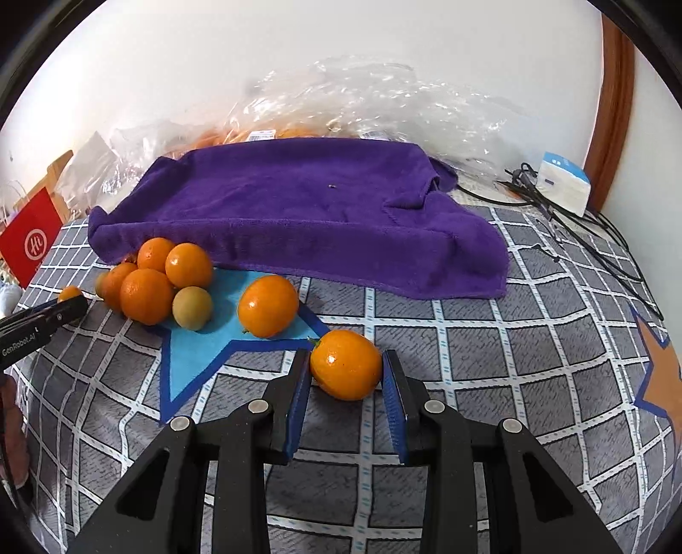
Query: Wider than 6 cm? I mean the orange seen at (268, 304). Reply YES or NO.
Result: NO.
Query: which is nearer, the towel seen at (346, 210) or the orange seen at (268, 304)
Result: The orange, it seems.
